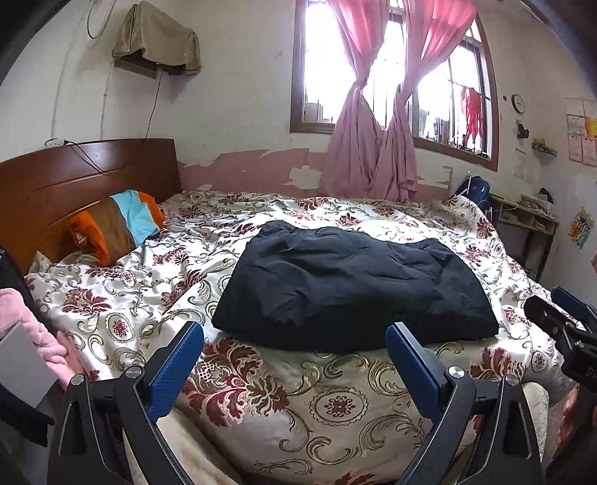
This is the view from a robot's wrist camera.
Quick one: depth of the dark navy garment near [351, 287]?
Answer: 353 mm
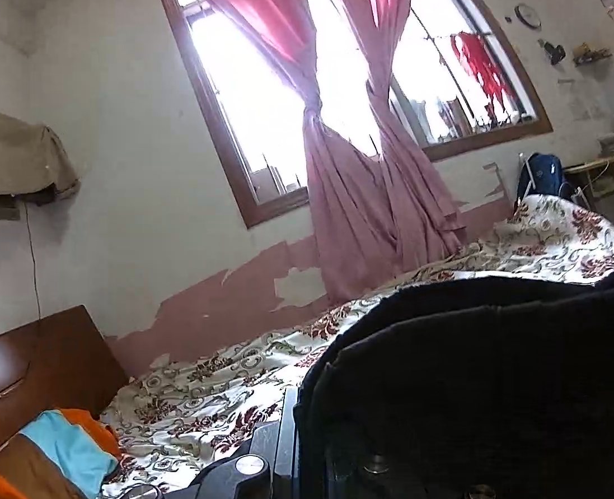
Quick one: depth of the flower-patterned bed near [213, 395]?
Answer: 1031 mm
